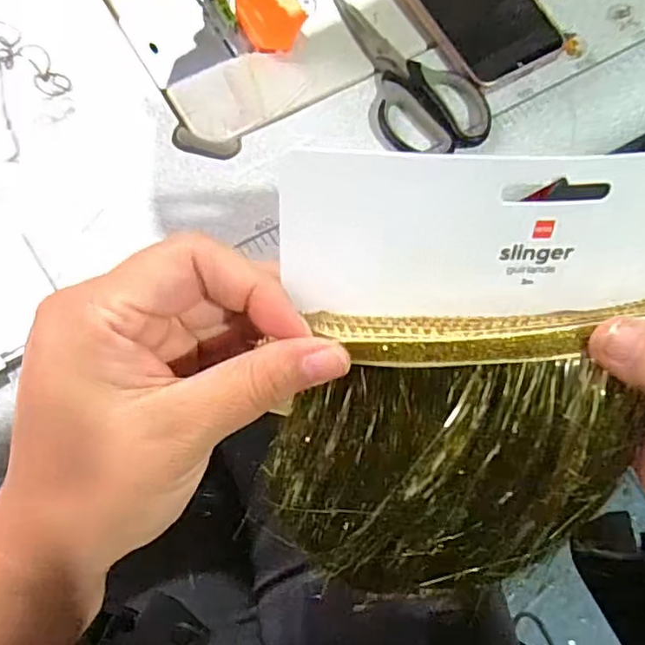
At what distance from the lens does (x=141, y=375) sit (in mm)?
186

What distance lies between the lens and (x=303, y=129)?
404 mm

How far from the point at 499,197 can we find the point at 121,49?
325mm

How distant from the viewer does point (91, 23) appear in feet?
1.379

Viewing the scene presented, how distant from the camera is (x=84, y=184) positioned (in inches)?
14.77

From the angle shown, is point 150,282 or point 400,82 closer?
point 150,282

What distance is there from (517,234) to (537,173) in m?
0.019

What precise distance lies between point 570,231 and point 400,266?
5.2 centimetres

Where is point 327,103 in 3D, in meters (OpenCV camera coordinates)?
(0.003, -0.139, 0.412)

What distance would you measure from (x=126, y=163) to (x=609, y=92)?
0.326m

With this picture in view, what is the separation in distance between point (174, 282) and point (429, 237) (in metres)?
0.080

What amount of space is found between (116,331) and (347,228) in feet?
0.255

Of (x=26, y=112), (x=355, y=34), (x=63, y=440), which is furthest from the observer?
(x=355, y=34)

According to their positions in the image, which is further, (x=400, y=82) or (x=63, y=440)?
(x=400, y=82)

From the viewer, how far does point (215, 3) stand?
42.9 cm

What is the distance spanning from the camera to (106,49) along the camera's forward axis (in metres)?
0.412

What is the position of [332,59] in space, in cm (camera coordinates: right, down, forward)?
(0.6, -17.2, 42.6)

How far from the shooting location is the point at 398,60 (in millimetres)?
423

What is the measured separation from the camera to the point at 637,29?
45.6cm

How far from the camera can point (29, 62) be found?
14.93 inches

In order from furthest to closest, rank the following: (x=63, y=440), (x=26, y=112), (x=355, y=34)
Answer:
(x=355, y=34)
(x=26, y=112)
(x=63, y=440)

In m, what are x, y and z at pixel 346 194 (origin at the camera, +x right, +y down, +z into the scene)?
(0.007, -0.037, 0.189)

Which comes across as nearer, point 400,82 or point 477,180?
point 477,180
